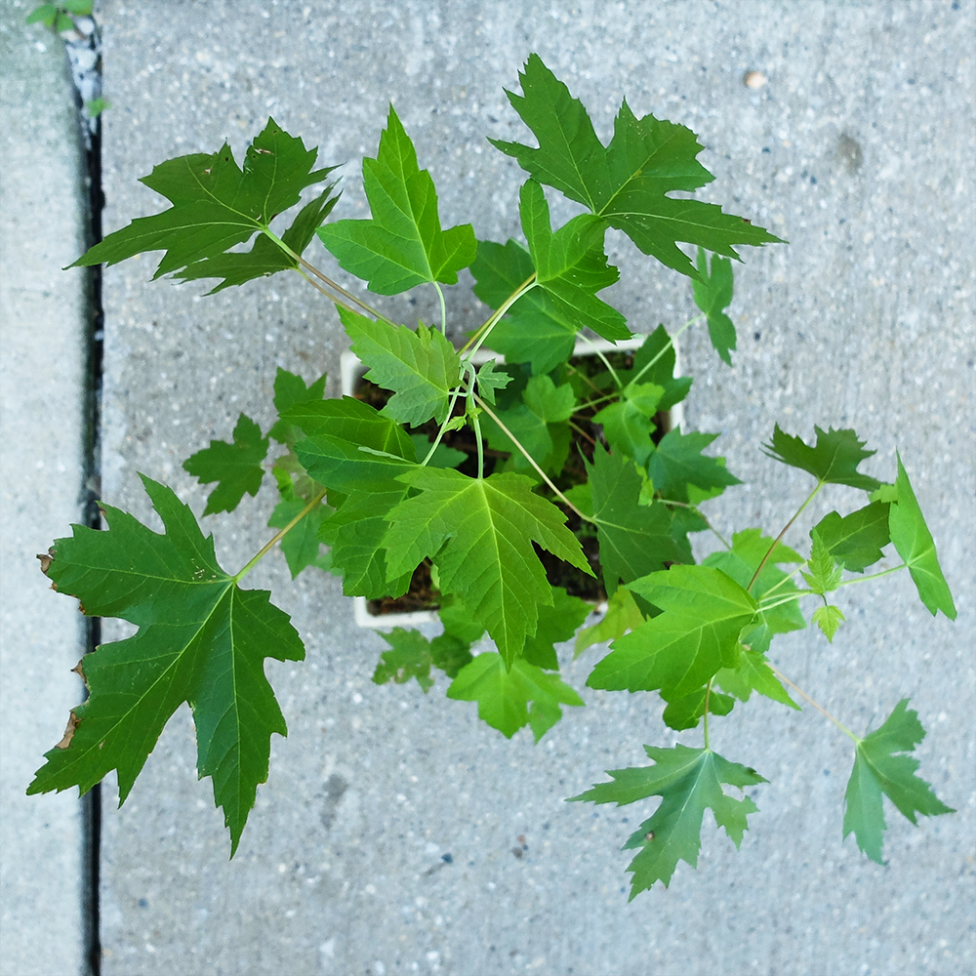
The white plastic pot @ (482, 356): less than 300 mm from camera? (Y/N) N
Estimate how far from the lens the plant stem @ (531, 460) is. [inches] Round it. 21 in
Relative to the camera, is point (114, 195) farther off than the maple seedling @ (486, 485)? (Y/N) Y
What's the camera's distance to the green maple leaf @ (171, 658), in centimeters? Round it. 51 cm
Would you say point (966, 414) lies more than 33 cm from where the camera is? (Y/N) Y
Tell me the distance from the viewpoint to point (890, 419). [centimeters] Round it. 82 cm
